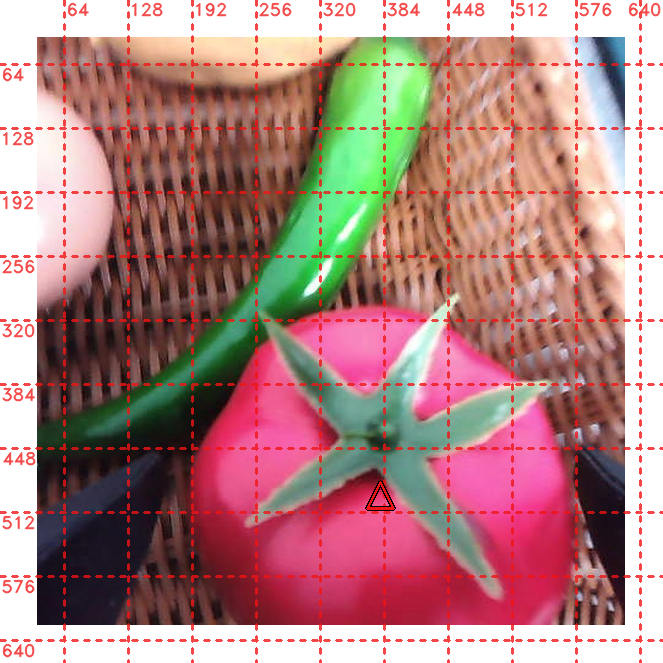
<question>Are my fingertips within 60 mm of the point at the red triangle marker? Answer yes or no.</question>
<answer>Yes.</answer>
